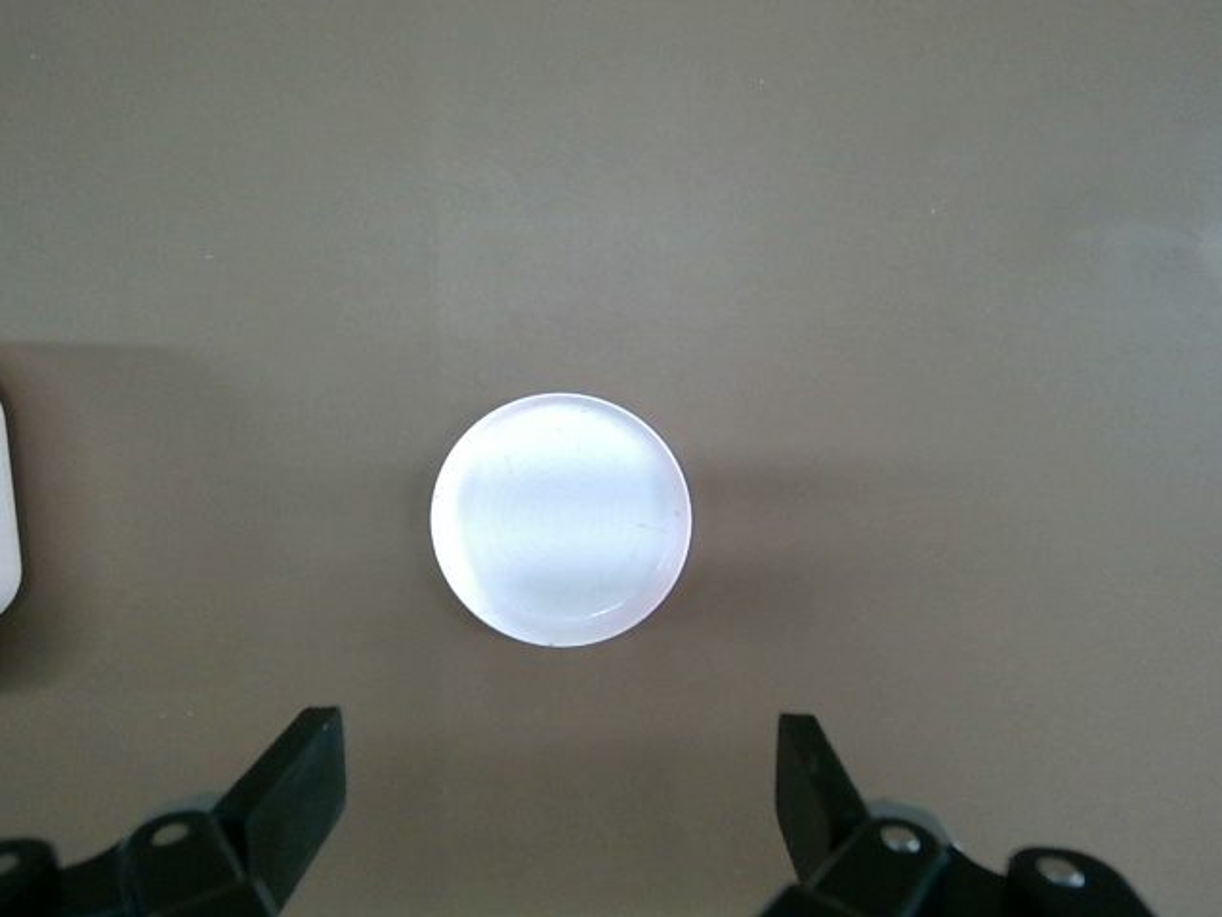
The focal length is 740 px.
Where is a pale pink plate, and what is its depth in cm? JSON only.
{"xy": [562, 522], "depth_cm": 54.3}
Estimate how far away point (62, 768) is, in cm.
56.7
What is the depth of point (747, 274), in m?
0.522
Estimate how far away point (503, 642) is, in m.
0.558
